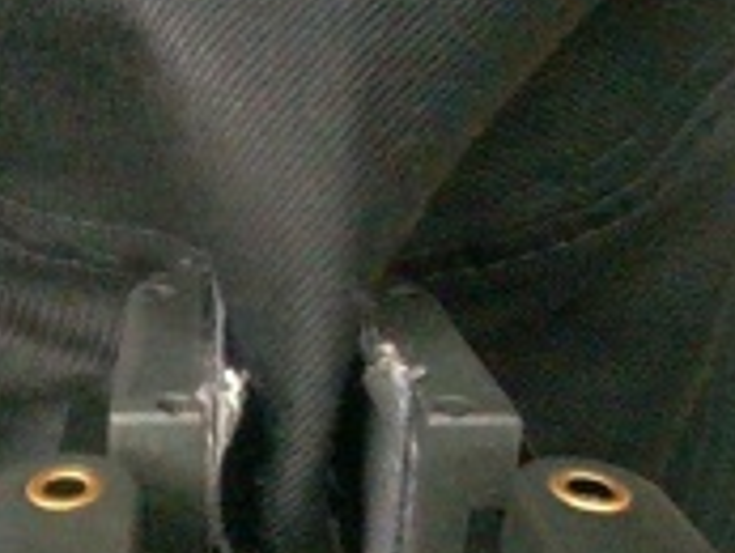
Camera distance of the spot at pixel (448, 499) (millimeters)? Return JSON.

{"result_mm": 82}

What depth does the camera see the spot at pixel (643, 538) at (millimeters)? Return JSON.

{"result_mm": 73}

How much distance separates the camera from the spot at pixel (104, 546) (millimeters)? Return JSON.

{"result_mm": 65}

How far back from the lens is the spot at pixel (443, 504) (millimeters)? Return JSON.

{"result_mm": 82}

